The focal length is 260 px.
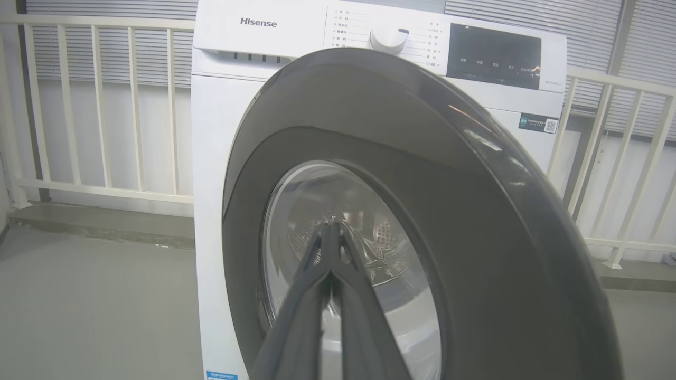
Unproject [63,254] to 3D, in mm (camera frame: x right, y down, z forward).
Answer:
(-1130, 296, 1042)

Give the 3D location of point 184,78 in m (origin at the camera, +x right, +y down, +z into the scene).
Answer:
(-0.629, -0.436, 1.076)

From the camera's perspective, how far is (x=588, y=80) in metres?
0.951

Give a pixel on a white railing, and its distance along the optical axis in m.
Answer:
(106, 106), 1.138 m

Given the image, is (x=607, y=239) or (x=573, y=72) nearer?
(x=573, y=72)

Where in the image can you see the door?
(475, 211)

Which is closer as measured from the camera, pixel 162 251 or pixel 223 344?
pixel 223 344

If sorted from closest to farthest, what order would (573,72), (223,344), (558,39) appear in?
(558,39) < (223,344) < (573,72)

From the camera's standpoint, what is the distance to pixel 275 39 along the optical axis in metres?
0.390

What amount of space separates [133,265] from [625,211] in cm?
212.9

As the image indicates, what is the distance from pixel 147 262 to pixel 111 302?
0.252 meters

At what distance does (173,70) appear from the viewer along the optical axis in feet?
3.532

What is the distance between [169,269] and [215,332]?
71.1 cm

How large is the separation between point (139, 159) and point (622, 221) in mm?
2214

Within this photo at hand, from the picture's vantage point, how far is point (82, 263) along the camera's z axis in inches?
39.51

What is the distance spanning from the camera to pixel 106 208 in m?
1.346

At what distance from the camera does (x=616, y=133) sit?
3.386ft

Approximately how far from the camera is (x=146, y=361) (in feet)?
2.132

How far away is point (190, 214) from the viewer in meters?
1.347
